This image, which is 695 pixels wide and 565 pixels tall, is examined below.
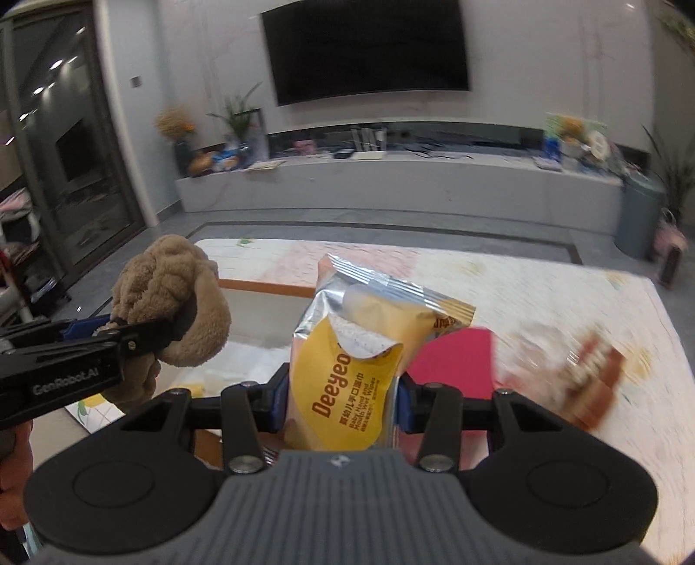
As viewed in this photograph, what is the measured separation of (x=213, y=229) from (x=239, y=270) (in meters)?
1.56

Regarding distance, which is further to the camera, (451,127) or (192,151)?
(192,151)

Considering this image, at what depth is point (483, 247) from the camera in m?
1.40

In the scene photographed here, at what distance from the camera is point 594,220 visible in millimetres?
1336

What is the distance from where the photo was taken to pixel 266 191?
2.08m

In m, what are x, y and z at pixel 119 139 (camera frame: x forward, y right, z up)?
(1.940, -1.816, 1.249)

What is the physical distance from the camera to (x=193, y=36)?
170.4 centimetres

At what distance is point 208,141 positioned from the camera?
2.27 metres

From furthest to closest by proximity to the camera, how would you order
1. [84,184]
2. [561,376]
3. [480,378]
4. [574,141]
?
[84,184] → [574,141] → [561,376] → [480,378]

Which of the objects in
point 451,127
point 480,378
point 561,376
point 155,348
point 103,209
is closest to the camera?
point 155,348

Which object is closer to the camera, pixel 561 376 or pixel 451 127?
pixel 561 376

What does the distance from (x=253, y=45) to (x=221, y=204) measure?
4.020ft

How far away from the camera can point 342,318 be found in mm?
119

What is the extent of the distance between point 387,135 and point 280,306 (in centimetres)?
172.3

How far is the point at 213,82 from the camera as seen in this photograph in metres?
1.92

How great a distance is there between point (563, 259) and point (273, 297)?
1.37m

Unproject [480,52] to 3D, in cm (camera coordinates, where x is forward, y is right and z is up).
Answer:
(127.3, 73.2, 129.6)

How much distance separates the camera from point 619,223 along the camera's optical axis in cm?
121.4

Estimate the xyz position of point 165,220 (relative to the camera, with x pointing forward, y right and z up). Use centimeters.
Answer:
(245.6, -153.9, 63.7)

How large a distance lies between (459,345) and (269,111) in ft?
7.24

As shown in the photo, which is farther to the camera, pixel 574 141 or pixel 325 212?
pixel 325 212

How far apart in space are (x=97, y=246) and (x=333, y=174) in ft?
6.53

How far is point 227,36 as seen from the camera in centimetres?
165.0
